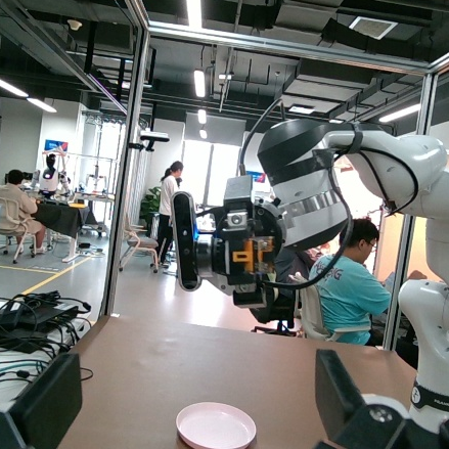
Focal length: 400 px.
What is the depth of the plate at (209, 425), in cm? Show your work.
True size ≈ 17.8 cm
Edge pixels: (177, 425), (255, 425)
Apparent size = 255 - 177 = 78 px
Depth = focal length * true size / apparent size = 400 * 17.8 / 78 = 91.3 cm
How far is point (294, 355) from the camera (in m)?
1.44
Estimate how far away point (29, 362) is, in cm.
107.7
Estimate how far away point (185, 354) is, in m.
1.30
